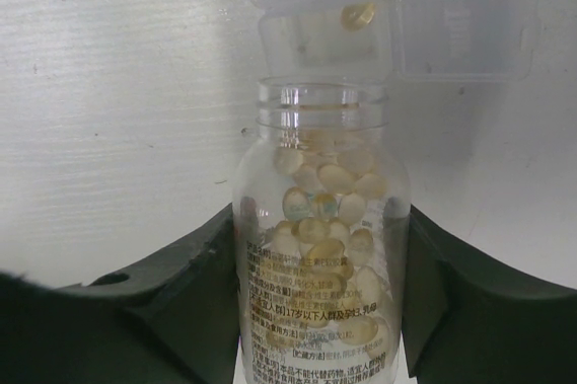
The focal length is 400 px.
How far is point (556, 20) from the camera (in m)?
0.136
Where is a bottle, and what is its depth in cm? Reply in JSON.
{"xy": [320, 205], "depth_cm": 9.9}
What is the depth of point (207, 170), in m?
0.178
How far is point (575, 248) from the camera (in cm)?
18.9
